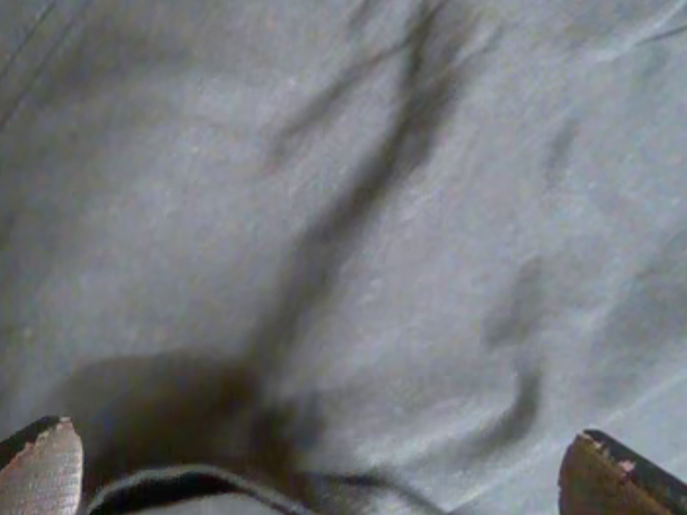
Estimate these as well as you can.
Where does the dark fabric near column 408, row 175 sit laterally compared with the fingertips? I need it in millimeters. right: 24
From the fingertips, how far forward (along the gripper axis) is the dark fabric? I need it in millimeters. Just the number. 98
